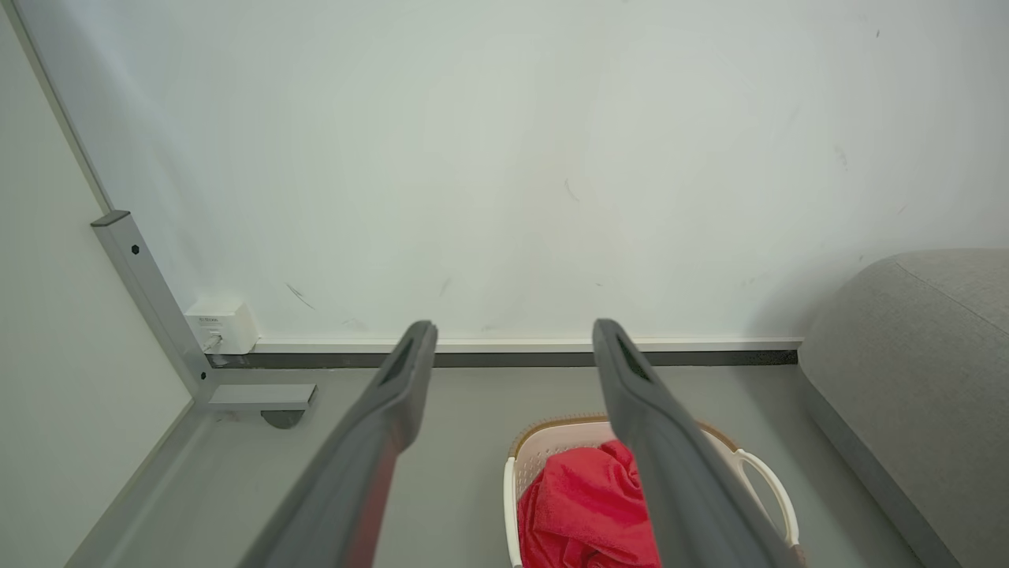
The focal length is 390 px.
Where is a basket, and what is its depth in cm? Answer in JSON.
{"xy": [558, 435], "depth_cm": 51.4}
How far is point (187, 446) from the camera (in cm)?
62.2
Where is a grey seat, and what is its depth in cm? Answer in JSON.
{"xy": [905, 348], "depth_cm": 47.9}
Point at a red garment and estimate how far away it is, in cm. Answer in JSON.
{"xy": [583, 513], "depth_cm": 41.8}
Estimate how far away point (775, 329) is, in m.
0.778
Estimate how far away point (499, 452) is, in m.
0.634
